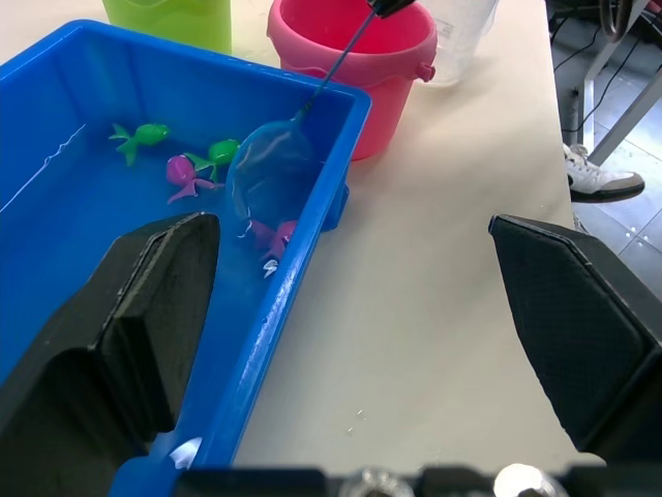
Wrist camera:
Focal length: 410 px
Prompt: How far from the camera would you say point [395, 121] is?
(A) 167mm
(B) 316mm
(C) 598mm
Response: (B)

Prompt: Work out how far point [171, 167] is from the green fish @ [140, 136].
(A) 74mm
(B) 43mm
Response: (B)

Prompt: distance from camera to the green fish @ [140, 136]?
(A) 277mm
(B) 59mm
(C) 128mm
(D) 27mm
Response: (A)

